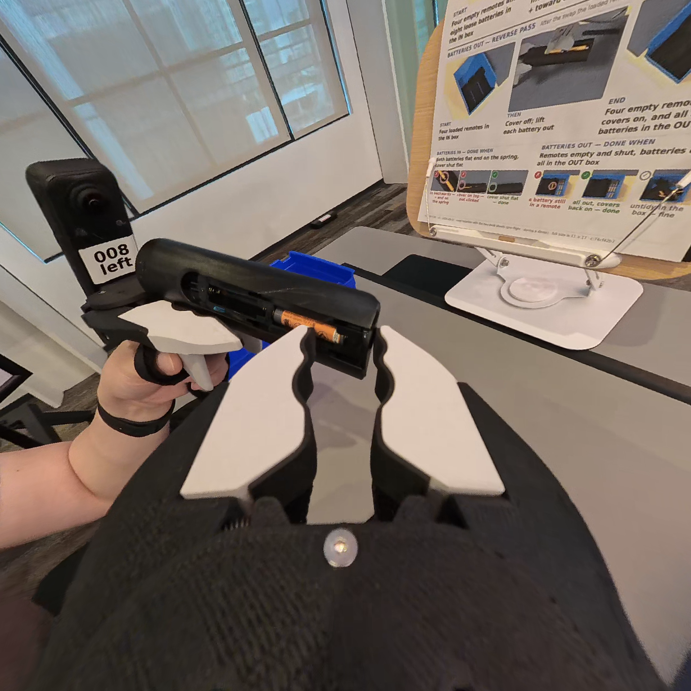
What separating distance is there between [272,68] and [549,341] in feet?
10.646

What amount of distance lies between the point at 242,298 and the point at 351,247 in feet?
2.156

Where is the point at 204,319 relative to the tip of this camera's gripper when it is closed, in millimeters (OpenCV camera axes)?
(-82, -9, 26)

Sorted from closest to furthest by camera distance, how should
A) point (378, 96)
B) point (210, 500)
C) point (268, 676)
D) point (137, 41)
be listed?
point (268, 676)
point (210, 500)
point (137, 41)
point (378, 96)

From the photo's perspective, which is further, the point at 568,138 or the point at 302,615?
the point at 568,138

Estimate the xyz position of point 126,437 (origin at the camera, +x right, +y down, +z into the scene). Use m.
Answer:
(-0.237, 0.099, 0.314)

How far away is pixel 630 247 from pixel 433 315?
26.2 cm

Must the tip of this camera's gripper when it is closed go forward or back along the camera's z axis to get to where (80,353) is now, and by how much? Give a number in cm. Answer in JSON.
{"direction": "forward", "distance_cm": 193.3}

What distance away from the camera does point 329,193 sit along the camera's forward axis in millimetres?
3102

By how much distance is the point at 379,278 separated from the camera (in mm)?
630

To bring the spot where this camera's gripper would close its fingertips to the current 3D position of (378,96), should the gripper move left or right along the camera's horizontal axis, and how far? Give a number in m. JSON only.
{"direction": "right", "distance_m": 0.323}

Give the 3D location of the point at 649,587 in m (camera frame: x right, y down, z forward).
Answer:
(0.228, 0.181, 0.217)

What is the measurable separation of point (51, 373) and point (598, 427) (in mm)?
3096

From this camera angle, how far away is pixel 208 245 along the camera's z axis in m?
2.624

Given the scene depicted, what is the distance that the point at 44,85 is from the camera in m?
1.808

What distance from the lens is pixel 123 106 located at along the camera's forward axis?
2.043 metres

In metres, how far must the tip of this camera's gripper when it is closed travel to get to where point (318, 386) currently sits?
0.329

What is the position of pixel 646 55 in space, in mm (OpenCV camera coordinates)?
(232, -223, 223)

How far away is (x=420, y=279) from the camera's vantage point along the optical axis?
1.902 feet

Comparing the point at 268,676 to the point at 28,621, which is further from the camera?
the point at 28,621

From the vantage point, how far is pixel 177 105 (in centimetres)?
220.2

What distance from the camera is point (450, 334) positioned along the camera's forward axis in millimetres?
453

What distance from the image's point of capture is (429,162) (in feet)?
1.308

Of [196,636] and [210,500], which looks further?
[210,500]

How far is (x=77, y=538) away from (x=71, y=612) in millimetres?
1824

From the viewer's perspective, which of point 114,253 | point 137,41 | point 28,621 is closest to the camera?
point 114,253

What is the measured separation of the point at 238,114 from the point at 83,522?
120.64 inches
